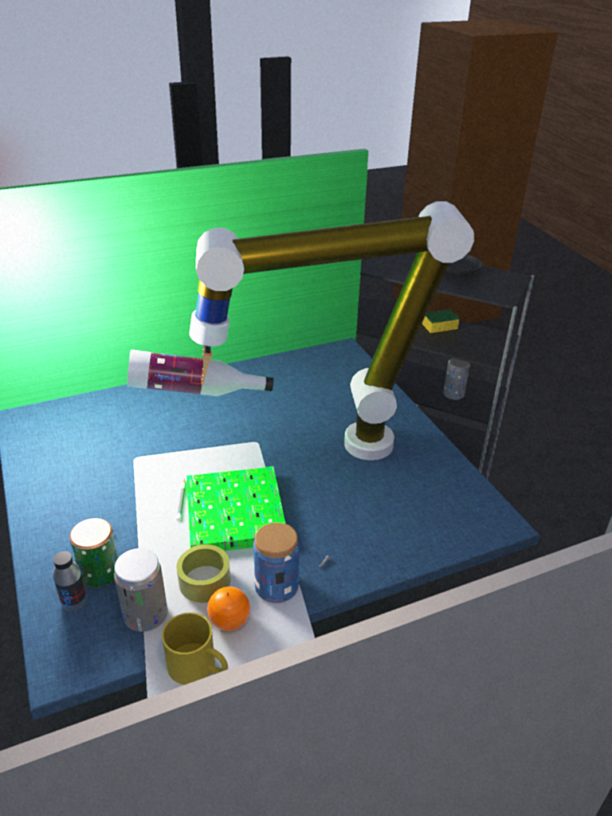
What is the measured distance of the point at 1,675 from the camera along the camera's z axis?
2.043 meters

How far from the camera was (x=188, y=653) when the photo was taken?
3.521 feet

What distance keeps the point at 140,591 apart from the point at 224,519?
0.927 ft

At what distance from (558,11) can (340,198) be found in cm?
366.7

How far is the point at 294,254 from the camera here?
1.287 metres

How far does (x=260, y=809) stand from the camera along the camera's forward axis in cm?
83.0

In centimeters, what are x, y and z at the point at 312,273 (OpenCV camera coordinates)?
(1.8, -35.9, 186.0)

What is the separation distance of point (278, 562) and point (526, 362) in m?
2.648

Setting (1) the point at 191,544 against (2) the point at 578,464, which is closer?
(1) the point at 191,544

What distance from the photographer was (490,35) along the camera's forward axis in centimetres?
294.4

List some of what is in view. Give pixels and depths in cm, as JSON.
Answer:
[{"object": "jar", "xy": [276, 562], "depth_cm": 118.7}, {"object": "mug", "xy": [187, 640], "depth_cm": 117.3}]

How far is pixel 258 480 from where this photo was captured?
1483 mm

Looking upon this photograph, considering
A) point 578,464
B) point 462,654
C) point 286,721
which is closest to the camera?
point 286,721

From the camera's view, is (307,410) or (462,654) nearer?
(462,654)

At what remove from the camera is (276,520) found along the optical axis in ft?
4.547

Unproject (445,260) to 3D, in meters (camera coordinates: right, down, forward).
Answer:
(0.265, -0.279, 1.319)

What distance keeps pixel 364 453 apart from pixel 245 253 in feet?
1.781

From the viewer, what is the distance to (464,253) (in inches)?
51.72
